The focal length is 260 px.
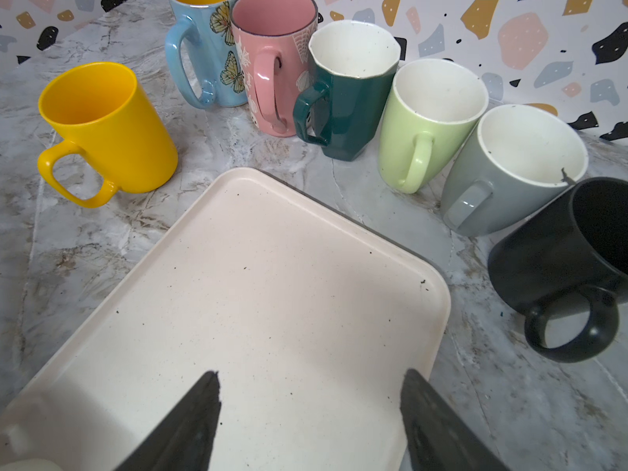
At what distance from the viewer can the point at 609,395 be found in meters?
0.23

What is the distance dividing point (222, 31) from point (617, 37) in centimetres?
45.2

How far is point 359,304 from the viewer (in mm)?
250

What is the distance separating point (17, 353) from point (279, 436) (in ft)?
0.78

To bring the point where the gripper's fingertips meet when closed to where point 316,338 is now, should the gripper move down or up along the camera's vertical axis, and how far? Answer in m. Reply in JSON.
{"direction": "down", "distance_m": 0.036}

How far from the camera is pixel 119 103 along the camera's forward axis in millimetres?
270

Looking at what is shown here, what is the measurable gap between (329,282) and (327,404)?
9.5cm

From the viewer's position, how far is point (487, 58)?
0.38m

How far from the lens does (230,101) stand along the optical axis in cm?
35.4

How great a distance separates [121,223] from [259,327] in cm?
19.1

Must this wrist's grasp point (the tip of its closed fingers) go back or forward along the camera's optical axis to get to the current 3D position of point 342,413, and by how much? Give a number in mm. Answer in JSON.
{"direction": "forward", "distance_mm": 117}

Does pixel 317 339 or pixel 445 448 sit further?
pixel 317 339

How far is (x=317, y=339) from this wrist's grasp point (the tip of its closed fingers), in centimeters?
14.6

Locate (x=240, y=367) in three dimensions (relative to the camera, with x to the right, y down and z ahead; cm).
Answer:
(-6.2, 10.5, 22.5)

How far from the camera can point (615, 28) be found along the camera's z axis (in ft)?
1.00

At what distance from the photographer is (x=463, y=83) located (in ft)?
0.81

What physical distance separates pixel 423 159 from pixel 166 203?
0.27 metres

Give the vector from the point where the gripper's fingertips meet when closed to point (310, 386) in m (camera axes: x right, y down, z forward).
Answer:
(-0.001, 0.067, 0.125)

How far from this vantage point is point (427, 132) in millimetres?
222

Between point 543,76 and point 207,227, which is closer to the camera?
point 207,227

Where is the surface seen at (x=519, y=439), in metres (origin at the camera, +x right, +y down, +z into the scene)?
(0.161, 0.149, 0.210)

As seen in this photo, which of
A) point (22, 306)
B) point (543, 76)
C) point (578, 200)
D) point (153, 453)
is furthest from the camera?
point (543, 76)

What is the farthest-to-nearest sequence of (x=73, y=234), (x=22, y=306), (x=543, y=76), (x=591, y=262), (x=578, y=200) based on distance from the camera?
(x=543, y=76), (x=73, y=234), (x=22, y=306), (x=578, y=200), (x=591, y=262)

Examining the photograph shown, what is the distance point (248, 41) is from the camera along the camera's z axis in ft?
0.80

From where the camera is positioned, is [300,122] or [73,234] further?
[73,234]

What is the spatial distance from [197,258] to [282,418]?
6.18 inches

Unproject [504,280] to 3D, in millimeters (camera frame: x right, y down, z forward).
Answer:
(178, 39, 249)
